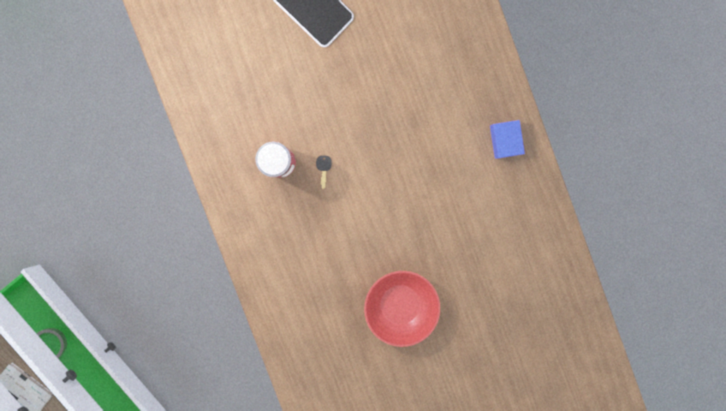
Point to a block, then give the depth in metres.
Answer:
(507, 139), 1.111 metres

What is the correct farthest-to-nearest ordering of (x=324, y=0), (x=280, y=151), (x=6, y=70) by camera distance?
1. (x=6, y=70)
2. (x=324, y=0)
3. (x=280, y=151)

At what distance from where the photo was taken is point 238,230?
1125 millimetres

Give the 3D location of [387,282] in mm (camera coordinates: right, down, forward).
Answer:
(42, 132, 1126)

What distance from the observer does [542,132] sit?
114.2 centimetres

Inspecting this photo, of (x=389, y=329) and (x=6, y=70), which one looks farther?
(x=6, y=70)

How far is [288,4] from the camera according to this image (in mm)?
1108

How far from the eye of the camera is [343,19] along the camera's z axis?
43.80 inches

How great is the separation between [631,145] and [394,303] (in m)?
1.187

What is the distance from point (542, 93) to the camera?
1967mm

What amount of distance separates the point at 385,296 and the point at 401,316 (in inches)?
1.72

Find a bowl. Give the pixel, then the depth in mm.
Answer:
(401,308), 1138 mm

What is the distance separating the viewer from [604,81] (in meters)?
1.974

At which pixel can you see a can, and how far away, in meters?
[275, 160], 0.991 meters

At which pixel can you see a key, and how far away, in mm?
[324, 167], 1125 mm

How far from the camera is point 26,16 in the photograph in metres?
1.895

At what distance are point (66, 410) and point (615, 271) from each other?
5.129ft

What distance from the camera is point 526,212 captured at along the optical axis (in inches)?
45.11

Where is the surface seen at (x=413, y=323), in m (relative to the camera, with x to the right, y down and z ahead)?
(0.086, 0.203, 1.136)

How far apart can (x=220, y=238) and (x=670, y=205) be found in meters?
1.464
